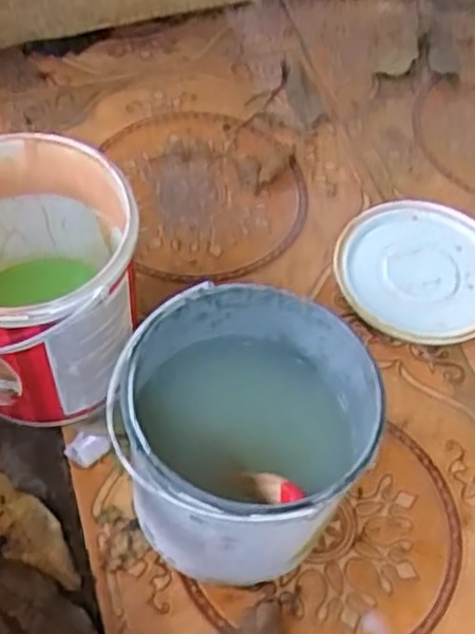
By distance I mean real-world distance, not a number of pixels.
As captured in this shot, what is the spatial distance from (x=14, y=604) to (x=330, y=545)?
28.3 cm

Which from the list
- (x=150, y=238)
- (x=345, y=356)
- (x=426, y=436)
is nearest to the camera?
(x=345, y=356)

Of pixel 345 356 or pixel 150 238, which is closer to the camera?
pixel 345 356

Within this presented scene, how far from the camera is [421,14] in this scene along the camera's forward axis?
1.09m

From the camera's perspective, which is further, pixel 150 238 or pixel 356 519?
pixel 150 238

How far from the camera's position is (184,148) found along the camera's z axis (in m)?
0.92

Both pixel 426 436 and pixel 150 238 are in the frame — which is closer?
pixel 426 436

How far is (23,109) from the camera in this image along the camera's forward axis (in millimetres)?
945

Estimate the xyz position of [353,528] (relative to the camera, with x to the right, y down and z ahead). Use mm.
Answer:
(102, 187, 668)

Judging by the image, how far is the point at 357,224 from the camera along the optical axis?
867 millimetres

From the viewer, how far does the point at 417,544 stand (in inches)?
26.13

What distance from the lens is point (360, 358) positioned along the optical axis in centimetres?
56.8

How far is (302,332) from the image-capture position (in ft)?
1.98

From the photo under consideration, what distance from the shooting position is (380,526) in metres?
0.67

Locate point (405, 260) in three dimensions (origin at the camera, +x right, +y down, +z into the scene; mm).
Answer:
(177, -57, 843)

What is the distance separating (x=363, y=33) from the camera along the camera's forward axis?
42.54 inches

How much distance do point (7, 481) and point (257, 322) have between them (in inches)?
11.31

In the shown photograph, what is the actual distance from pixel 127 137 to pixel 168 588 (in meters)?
0.54

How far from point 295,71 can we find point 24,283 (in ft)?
1.51

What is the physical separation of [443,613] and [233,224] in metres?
0.45

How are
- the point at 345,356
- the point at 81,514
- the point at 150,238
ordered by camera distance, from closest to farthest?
1. the point at 345,356
2. the point at 81,514
3. the point at 150,238

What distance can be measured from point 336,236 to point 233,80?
0.29m

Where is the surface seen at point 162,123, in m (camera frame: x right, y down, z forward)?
(-0.092, -0.227, 0.937)
